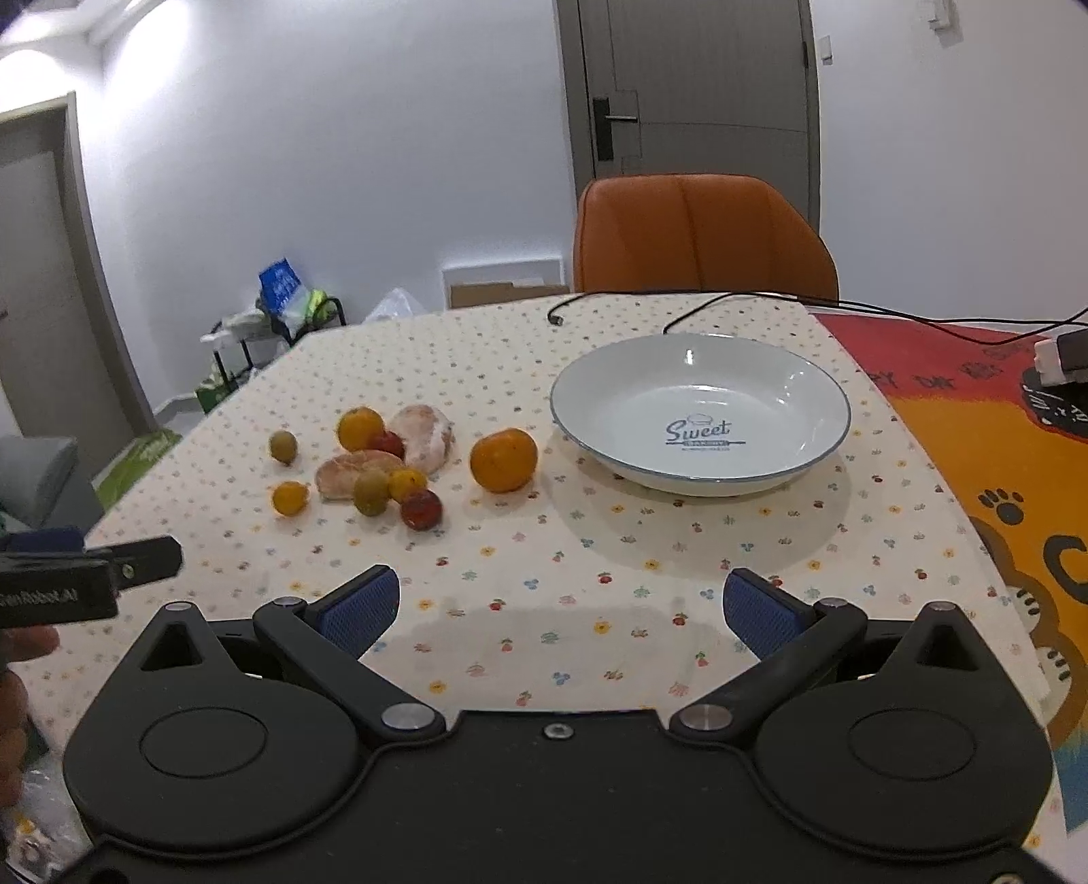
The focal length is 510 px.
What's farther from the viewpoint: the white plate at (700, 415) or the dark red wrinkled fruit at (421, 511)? The white plate lies farther out.
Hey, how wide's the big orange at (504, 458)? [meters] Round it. Around 0.04 meters across.
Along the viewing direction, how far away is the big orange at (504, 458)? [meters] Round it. The camera is 0.31 meters from the big orange at (504, 458).
